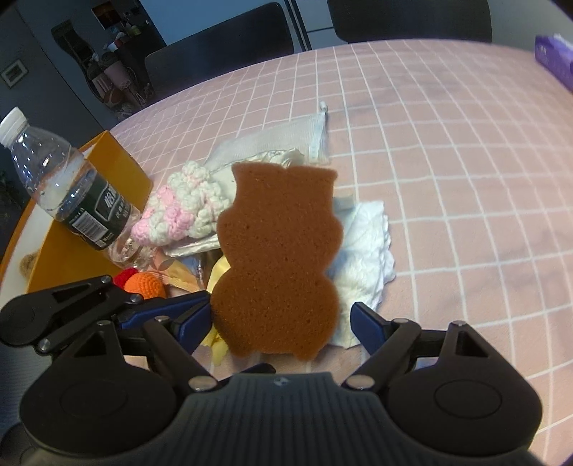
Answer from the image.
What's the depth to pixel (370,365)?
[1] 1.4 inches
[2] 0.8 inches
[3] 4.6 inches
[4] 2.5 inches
4
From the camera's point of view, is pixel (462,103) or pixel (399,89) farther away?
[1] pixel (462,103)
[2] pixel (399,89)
2
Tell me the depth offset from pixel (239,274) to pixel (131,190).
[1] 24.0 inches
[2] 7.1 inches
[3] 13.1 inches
2
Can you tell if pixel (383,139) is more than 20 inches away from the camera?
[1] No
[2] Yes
1
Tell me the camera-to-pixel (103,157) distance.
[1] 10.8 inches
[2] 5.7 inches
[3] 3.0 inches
1
